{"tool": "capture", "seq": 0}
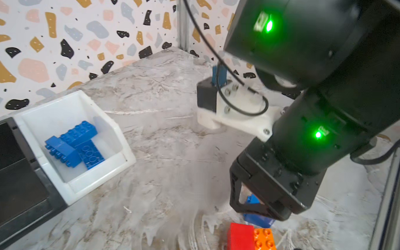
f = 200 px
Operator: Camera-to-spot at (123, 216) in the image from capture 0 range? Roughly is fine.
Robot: 29 centimeters
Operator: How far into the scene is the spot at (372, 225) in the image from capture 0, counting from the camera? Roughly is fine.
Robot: 31 centimeters
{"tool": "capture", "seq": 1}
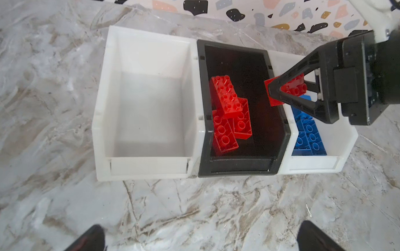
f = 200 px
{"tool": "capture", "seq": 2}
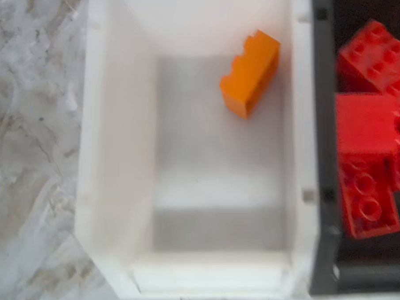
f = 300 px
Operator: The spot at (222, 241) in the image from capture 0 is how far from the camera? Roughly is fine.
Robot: 27 centimeters
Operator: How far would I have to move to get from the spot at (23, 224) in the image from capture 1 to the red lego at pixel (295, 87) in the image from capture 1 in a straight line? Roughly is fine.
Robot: 35 centimeters
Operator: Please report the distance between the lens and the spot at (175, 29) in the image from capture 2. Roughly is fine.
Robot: 22 centimeters
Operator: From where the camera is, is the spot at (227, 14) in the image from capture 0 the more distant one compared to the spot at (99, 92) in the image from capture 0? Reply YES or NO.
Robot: YES
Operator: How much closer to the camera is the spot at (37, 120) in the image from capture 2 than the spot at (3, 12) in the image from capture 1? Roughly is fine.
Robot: 4 centimeters
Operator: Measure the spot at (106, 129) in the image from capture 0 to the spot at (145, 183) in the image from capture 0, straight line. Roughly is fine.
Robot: 12 centimeters
